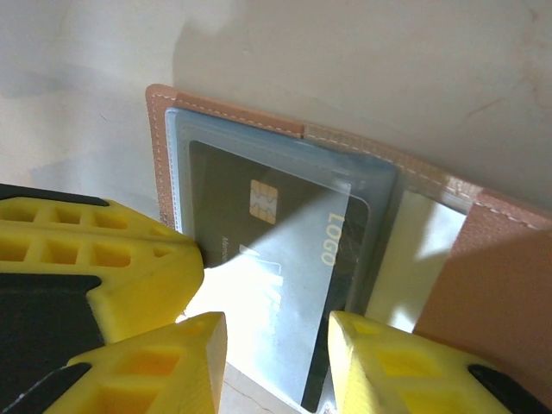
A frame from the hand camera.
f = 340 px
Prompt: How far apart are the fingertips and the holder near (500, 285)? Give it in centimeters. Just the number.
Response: 5.4

